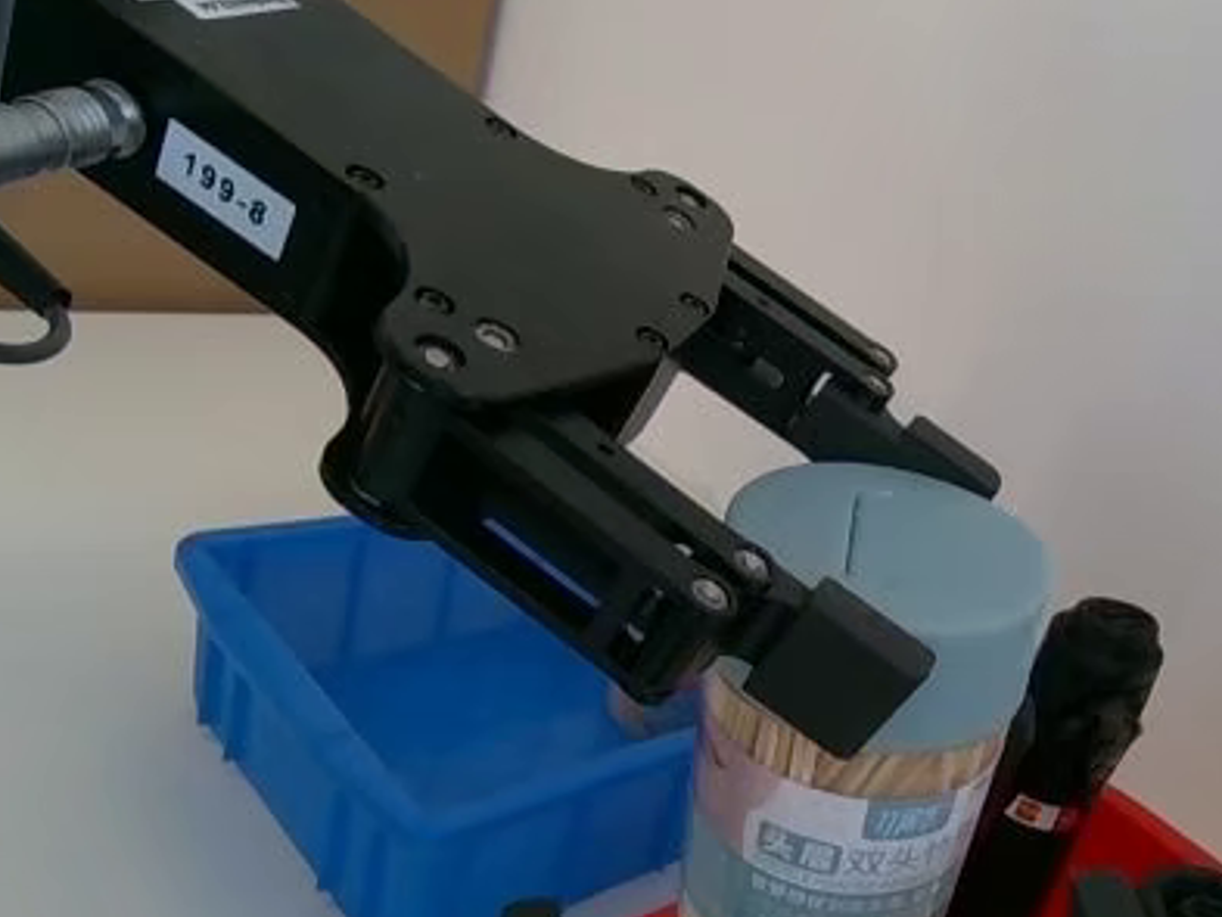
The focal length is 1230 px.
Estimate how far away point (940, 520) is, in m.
0.186
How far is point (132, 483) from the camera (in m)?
0.580
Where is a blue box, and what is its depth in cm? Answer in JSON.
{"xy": [430, 744], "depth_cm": 49.0}
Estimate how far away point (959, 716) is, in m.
0.171
